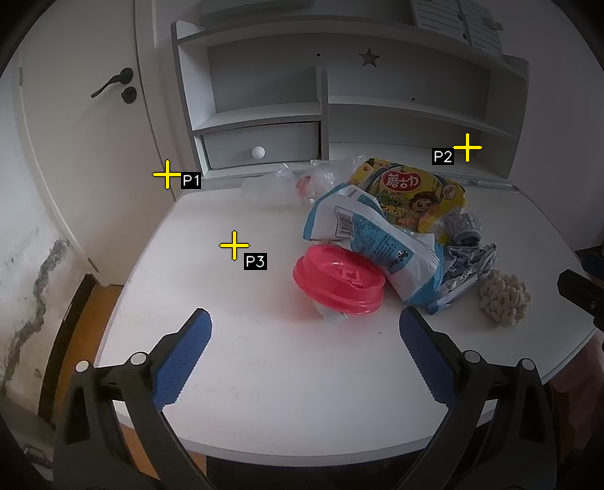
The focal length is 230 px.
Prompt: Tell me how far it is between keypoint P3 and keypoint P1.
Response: 0.520 m.

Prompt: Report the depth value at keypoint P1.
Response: 0.610 m.

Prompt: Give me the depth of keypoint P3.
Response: 0.281 m.

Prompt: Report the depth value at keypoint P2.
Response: 0.510 m.

